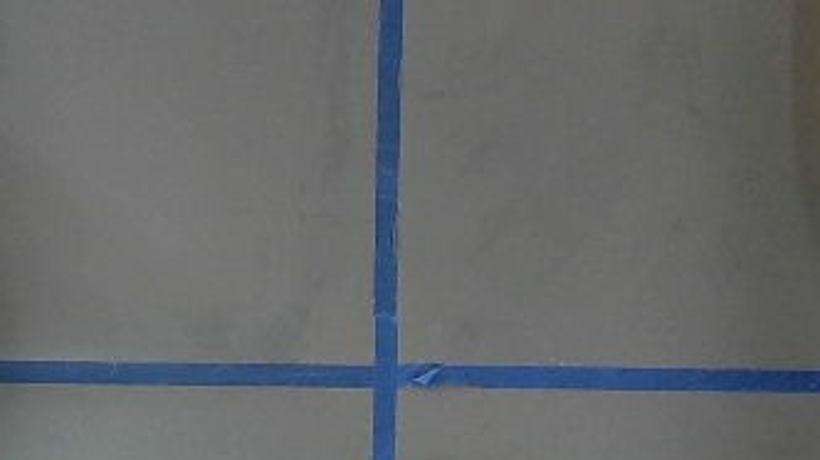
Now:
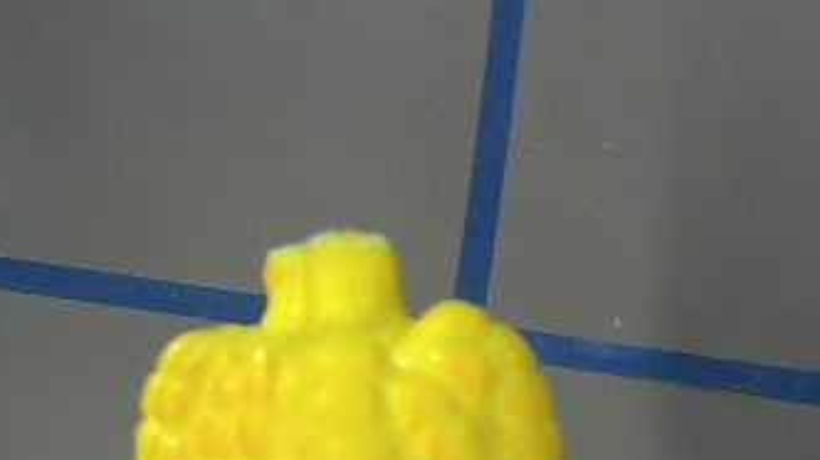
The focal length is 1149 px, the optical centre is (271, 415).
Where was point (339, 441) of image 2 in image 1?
out of view
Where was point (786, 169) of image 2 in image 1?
out of view
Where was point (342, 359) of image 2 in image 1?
out of view
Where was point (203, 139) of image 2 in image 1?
out of view
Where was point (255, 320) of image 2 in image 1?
out of view
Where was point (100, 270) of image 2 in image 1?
out of view
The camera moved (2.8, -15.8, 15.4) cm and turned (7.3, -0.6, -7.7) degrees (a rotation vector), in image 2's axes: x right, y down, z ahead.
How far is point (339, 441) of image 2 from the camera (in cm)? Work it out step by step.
Same point in image 1: out of view, so can't triangulate
Depth ≈ 11.5 cm
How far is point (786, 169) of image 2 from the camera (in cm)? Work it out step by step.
Same point in image 1: out of view, so can't triangulate
Depth ≈ 34.6 cm
